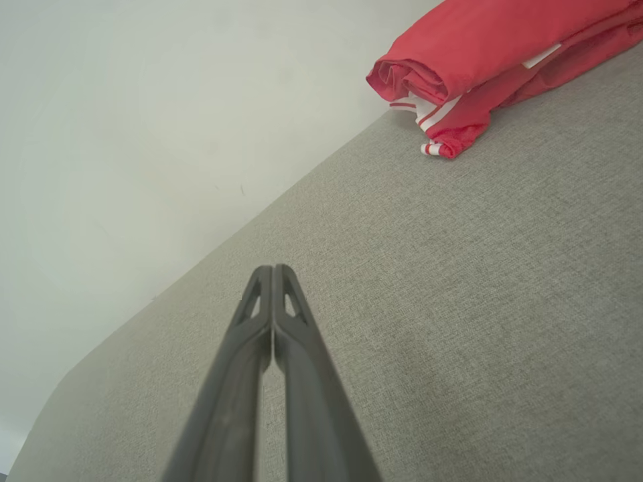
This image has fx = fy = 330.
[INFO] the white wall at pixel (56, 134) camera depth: 20.7 in.
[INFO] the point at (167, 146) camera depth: 22.3 in.
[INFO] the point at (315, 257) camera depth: 12.2 in.
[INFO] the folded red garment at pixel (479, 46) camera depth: 10.4 in.
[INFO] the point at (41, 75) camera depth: 19.2 in.
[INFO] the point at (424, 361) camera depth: 7.2 in.
